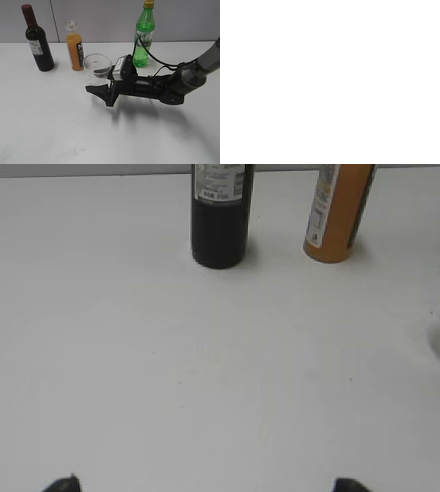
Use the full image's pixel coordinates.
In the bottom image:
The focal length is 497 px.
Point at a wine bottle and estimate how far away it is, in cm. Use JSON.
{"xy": [222, 206], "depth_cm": 46.6}
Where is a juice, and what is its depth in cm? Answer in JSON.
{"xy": [341, 206], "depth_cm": 47.8}
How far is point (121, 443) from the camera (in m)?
0.374
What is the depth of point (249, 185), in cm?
46.3
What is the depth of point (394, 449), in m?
0.369
